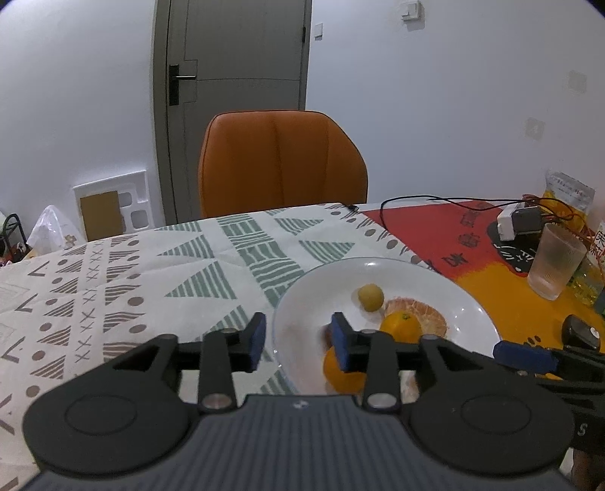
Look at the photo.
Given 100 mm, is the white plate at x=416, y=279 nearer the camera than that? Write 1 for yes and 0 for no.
0

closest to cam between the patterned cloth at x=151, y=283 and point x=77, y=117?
The patterned cloth at x=151, y=283, it seems.

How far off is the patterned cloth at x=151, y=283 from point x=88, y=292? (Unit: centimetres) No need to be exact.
It comes to 9 cm.

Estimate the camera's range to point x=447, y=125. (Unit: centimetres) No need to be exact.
About 78 cm from the camera.

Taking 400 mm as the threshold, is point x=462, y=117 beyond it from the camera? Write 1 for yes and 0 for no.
1

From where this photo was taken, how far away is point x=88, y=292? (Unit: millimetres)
It's 271 mm away.

